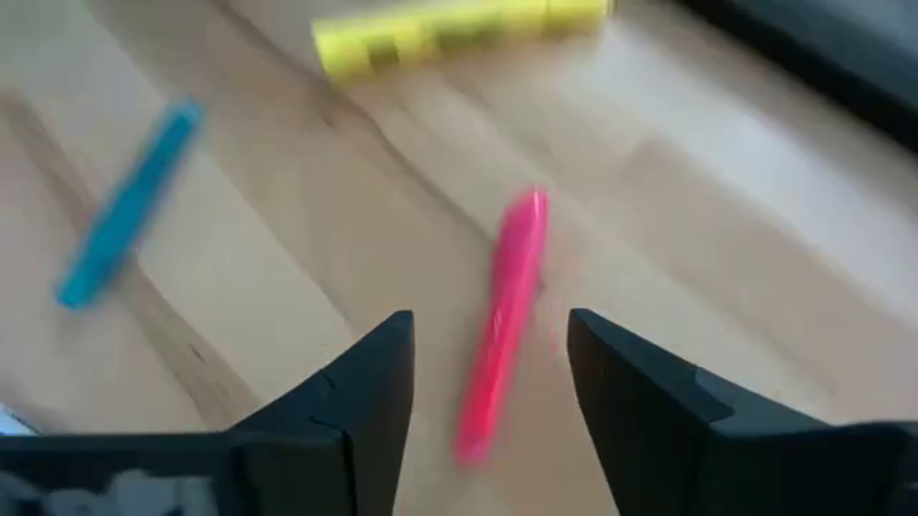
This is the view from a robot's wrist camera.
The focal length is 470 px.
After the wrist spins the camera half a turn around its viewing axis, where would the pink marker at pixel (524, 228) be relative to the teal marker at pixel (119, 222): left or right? Left
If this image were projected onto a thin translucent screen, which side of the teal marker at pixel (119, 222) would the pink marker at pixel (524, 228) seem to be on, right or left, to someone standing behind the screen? Left
